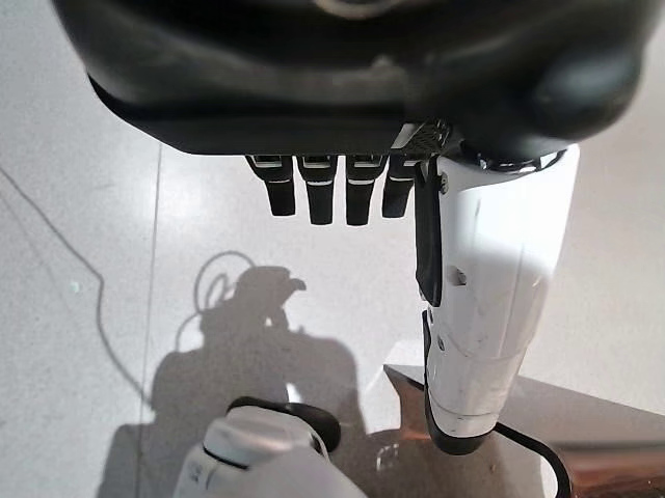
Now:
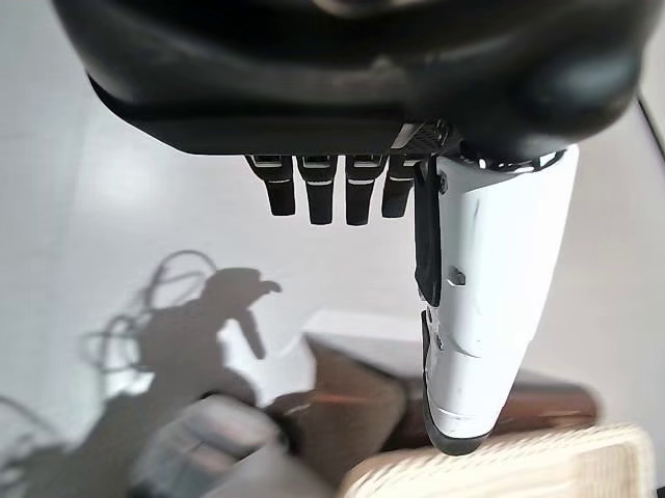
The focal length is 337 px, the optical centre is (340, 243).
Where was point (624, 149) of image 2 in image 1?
out of view
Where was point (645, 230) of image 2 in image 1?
out of view
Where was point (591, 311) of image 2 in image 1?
out of view
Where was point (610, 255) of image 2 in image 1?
out of view
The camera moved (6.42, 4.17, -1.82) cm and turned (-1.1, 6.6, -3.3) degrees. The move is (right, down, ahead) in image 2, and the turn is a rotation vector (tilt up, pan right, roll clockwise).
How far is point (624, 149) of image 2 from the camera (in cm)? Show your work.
Same point in image 1: out of view, so can't triangulate
Depth ≈ 112.9 cm
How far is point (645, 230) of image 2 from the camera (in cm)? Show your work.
Same point in image 1: out of view, so can't triangulate
Depth ≈ 107.5 cm
